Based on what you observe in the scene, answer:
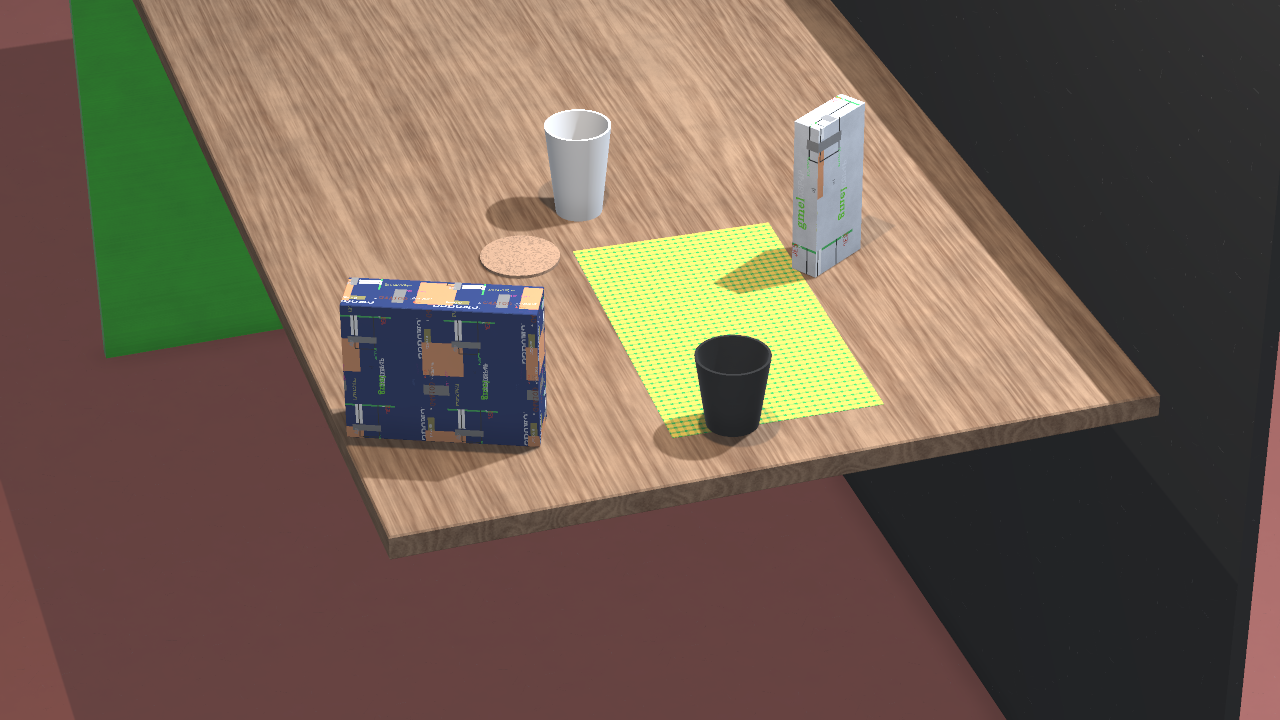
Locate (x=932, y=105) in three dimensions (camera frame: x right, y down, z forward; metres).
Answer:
(0.390, -0.339, 4.781)

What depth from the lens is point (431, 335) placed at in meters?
3.78

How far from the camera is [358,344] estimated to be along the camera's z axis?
3.80 m

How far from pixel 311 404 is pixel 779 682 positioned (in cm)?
101.0

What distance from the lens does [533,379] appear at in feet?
12.46

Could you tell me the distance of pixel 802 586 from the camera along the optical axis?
517.6 cm

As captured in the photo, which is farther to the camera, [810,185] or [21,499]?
[21,499]

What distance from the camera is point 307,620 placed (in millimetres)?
5112

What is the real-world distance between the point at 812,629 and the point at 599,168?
109.7 centimetres

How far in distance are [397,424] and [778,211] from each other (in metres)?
0.65

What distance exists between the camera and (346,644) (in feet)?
16.61

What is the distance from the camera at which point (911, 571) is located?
17.021 ft

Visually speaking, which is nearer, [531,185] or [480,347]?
[480,347]

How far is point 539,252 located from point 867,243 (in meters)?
0.39

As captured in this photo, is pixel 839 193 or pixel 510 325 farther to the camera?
pixel 839 193

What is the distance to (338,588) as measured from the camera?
5.18 m

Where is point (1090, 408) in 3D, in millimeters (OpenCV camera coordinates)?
(490, 53, 3905)
